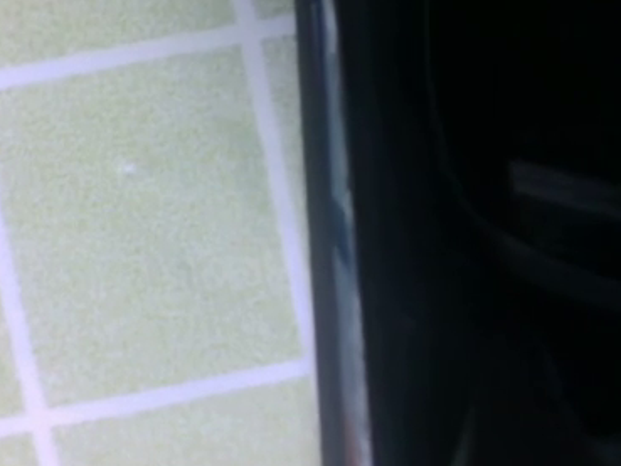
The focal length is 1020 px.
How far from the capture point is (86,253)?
144 millimetres

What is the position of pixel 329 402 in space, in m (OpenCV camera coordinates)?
(0.003, 0.024, 0.145)

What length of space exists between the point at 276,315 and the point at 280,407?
0.044 feet

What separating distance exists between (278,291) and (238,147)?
2.1 cm

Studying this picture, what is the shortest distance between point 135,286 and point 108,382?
0.01 m

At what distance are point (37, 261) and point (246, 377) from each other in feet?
0.11

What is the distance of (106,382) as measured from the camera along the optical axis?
14.6 cm

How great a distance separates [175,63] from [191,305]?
0.112 feet

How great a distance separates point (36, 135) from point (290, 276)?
0.133 ft

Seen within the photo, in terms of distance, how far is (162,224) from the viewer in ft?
0.47

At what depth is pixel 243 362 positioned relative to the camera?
0.15 meters

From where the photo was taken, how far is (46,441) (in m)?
0.15

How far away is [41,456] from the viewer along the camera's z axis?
0.15m

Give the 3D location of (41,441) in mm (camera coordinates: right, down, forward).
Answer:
(-38, 30, 147)

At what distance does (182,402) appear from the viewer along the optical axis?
147mm

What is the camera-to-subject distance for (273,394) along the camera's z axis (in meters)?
0.15

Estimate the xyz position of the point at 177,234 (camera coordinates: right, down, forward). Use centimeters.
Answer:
(-1.9, 0.0, 14.4)

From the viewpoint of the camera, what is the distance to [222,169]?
143 millimetres
